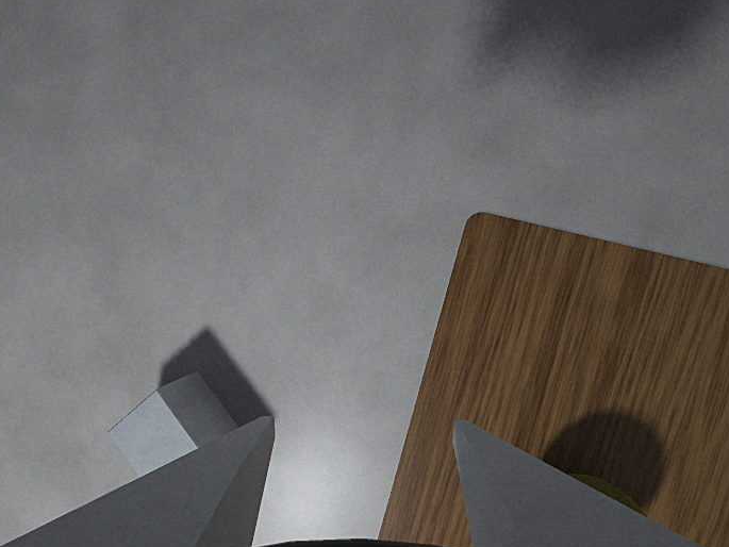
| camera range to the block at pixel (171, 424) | 23.6 cm |
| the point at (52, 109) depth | 30.1 cm |
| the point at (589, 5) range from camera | 24.4 cm |
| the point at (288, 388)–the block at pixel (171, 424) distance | 7.6 cm |
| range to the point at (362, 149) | 26.5 cm |
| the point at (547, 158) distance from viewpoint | 24.7 cm |
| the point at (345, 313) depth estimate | 26.6 cm |
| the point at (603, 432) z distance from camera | 24.1 cm |
